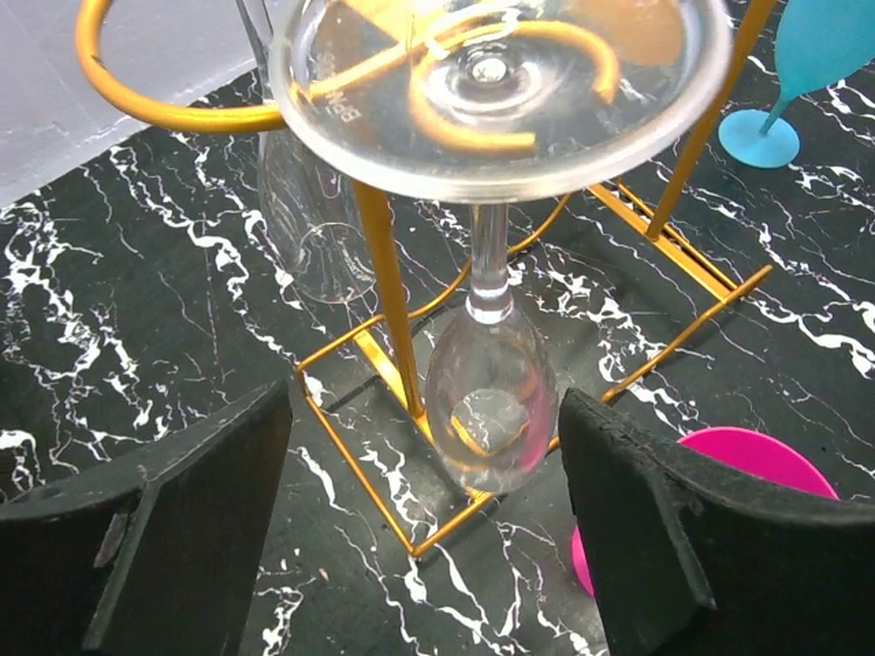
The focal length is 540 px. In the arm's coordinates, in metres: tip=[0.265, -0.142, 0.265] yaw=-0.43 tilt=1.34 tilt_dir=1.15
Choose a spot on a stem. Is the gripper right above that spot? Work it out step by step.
Stem: pixel (490, 299)
Going straight down, the gripper lands at: (420, 399)
Gap right in the image: about 0.018 m
Gap up in the image: about 0.021 m
Image right, in the arm's axes = (cos(yaw), sin(yaw)) = (cos(-0.43), sin(-0.43)) = (0.909, -0.417)
Image up, in the arm's axes = (-sin(yaw), cos(yaw)) = (0.417, 0.909)
Move = gap right * image right + gap up * image up = 0.018 * (0.909, -0.417) + 0.021 * (0.417, 0.909) = (0.025, 0.012) m
Goal = tip + move = (0.265, -0.142) + (0.025, 0.012) = (0.290, -0.130) m
Distance to move = sqrt(0.025^2 + 0.012^2) = 0.028 m
Lined up (within 0.02 m)? 0.028 >= 0.02, so no
